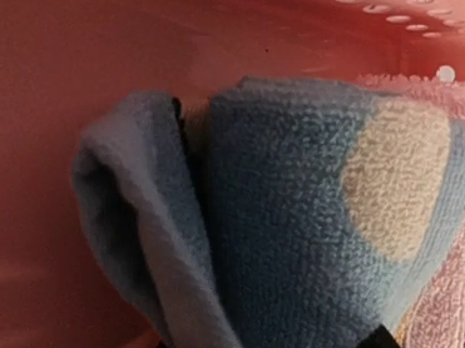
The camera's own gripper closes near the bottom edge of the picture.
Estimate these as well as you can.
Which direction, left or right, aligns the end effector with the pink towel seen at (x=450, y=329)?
right
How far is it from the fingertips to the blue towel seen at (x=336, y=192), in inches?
1.8
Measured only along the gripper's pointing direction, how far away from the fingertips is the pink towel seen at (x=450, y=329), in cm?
1.3
